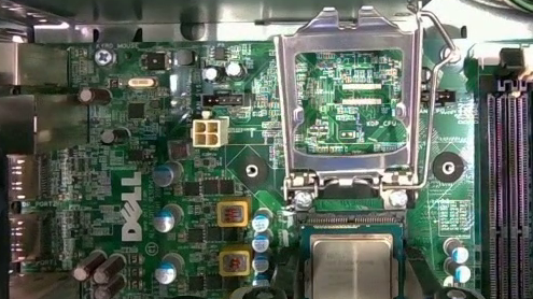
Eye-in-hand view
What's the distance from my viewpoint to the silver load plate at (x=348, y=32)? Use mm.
Estimated at 139 millimetres.
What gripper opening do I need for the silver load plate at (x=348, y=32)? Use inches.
Probably around 1.9 inches.
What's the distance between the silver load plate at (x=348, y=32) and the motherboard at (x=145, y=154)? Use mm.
Estimated: 91 millimetres.
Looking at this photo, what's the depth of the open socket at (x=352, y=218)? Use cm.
15.9 centimetres or so.
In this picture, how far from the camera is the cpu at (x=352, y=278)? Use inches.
The depth is 6.0 inches.
